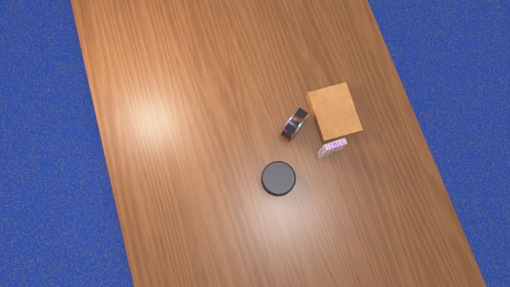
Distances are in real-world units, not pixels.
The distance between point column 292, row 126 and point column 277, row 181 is 13.8 cm.
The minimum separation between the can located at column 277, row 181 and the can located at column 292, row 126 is 5.2 cm.
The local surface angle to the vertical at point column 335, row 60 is 90°.
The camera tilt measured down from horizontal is 77°.
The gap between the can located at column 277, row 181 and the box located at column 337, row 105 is 10.5 cm.
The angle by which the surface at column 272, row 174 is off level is 0°.
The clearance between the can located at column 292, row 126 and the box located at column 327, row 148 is 6.9 cm.
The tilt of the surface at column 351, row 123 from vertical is 90°.
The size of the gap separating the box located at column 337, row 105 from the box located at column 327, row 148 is 1.8 cm.
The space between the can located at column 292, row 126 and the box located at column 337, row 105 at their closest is 1.8 cm.
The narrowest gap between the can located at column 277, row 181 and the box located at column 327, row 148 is 7.7 cm.
